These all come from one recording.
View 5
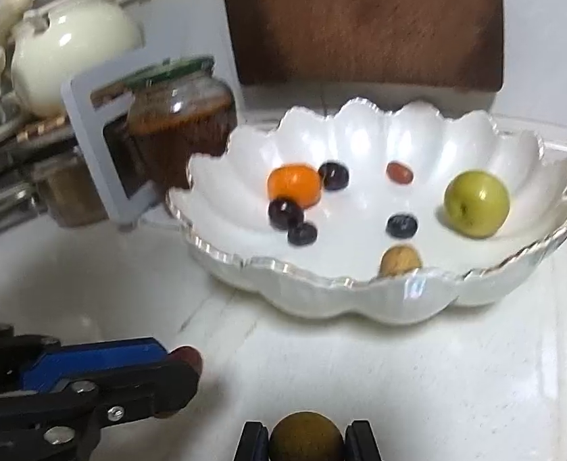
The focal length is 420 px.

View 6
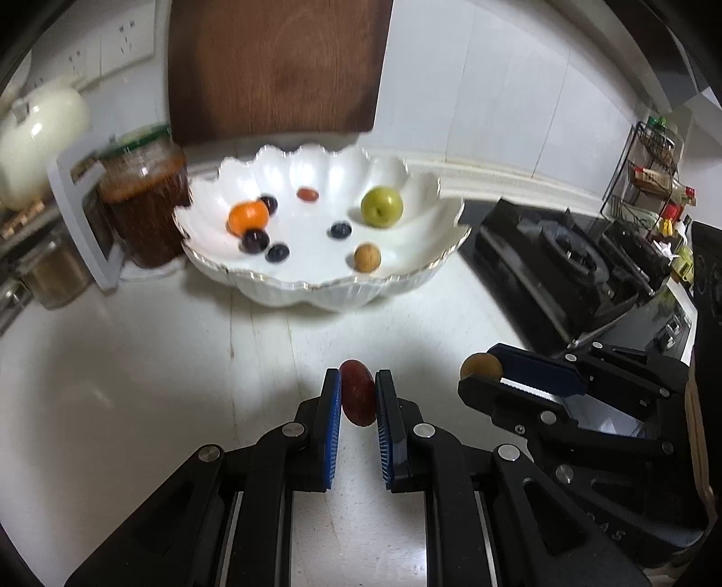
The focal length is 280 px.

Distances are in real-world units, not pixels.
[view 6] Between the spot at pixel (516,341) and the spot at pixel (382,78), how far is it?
Around 376 millimetres
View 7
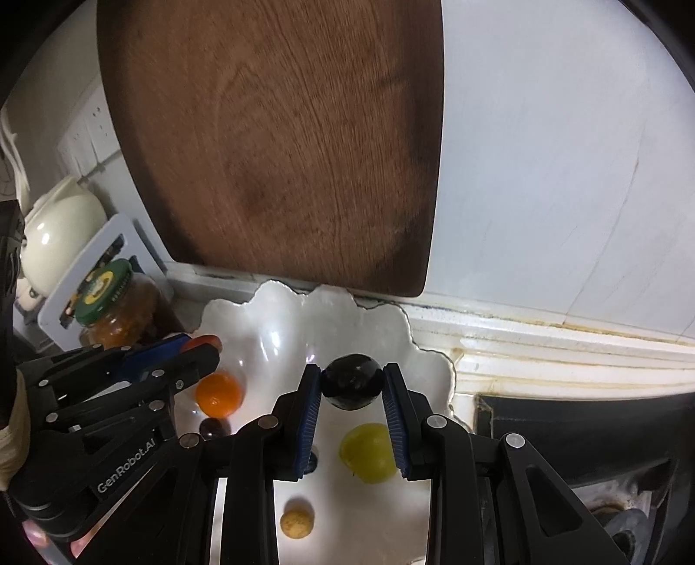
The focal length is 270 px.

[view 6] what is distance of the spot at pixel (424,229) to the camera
Around 293 millimetres
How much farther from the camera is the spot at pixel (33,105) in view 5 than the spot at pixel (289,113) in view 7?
281 millimetres
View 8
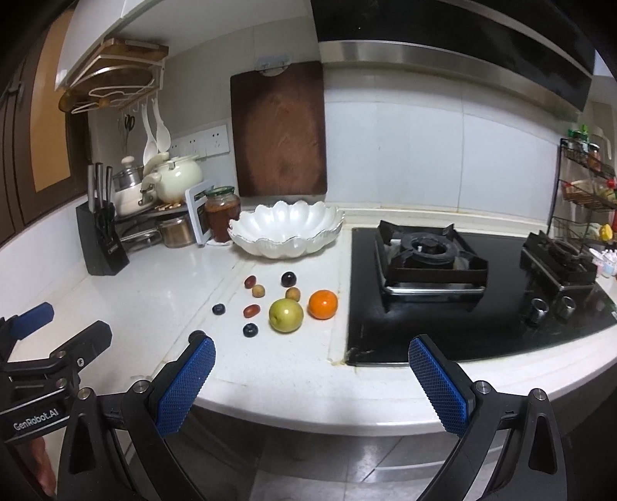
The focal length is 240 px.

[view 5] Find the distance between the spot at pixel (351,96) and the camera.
Around 426 millimetres
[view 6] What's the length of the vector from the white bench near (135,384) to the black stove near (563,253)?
Around 470 millimetres
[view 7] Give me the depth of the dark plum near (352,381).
Around 108 millimetres
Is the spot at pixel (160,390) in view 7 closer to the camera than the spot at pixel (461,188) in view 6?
Yes
